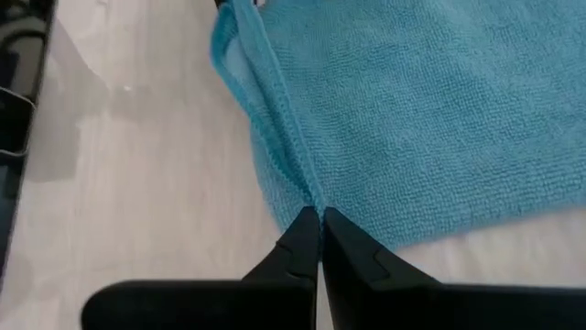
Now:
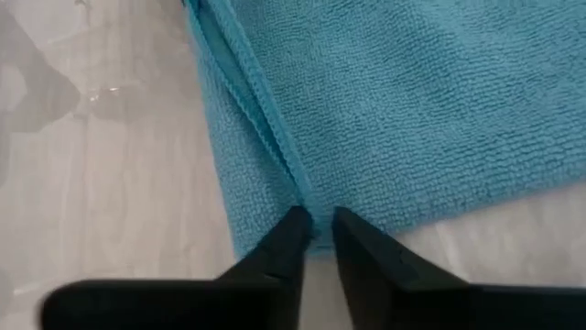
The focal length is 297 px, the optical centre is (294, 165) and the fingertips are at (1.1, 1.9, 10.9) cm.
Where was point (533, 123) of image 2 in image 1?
[556, 153]
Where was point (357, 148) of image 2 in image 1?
[407, 166]
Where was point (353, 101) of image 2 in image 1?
[401, 128]
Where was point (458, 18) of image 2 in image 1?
[490, 64]
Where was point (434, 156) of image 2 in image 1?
[474, 175]
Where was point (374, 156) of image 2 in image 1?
[422, 172]
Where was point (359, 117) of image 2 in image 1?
[407, 141]
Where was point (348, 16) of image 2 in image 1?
[392, 56]
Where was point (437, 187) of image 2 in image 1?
[477, 201]
